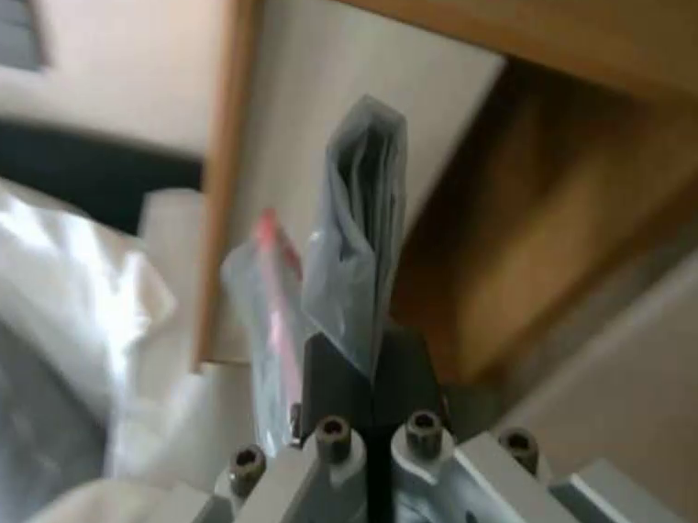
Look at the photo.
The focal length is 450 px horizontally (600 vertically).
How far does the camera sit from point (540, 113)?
roughly 53.5 cm
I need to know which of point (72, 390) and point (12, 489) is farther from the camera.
point (72, 390)
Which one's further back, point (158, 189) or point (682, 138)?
point (158, 189)
